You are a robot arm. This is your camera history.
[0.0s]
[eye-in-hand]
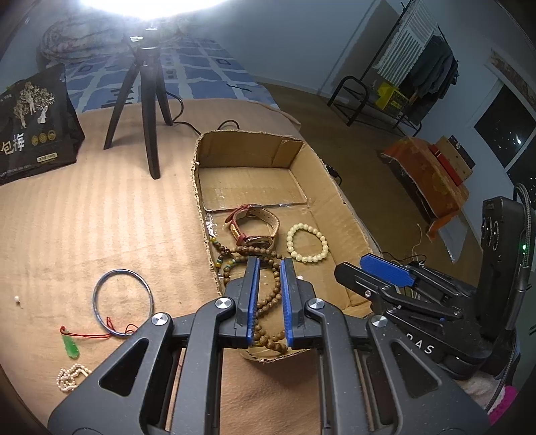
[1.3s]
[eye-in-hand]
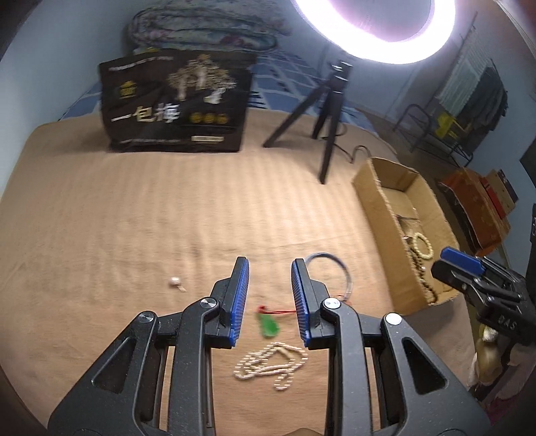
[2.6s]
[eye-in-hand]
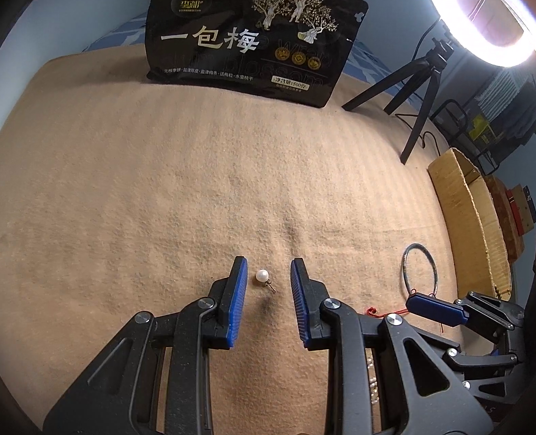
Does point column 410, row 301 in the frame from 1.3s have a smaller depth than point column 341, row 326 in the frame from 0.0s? No.
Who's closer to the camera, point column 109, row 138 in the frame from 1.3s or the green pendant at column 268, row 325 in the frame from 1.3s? green pendant at column 268, row 325 in the frame from 1.3s
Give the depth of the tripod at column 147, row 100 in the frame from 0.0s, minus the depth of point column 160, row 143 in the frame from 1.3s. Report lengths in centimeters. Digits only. -8.4
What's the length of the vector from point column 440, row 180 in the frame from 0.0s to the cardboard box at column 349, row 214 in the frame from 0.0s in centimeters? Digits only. 132.4
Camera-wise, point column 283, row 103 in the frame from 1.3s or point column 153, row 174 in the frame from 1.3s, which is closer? point column 153, row 174 in the frame from 1.3s
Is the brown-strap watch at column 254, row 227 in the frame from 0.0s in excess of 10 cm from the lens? Yes.
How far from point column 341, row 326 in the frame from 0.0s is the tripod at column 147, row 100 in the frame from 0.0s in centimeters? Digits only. 28.7
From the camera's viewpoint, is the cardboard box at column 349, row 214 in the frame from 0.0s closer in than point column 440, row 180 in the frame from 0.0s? Yes.
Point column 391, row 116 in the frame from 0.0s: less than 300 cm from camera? Yes.
